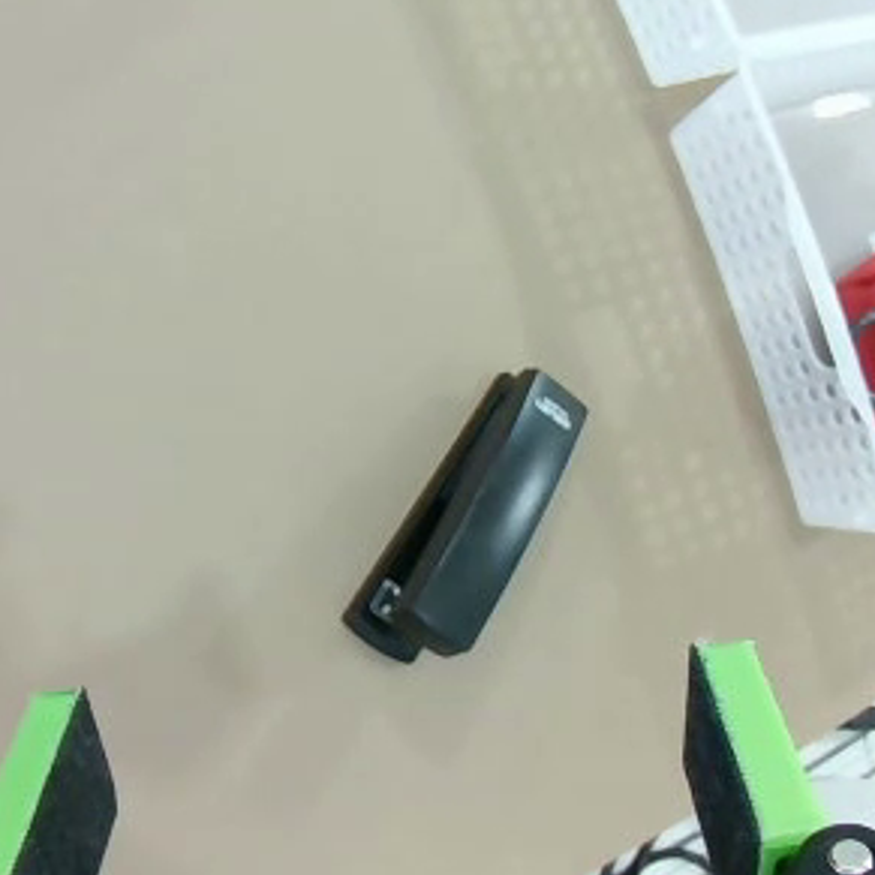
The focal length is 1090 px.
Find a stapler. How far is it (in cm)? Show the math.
Pixel: (470, 518)
Endpoints: (390, 657), (563, 389)
Span in the image = sqrt((563 - 390)^2 + (657 - 389)^2) = 319 px
Real span ≈ 12.0 cm
Depth = focal length * real span / span in the image = 1090 * 12.0 / 319 = 41.0 cm
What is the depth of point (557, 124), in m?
0.461
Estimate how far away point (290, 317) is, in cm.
41.8
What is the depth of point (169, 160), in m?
0.415
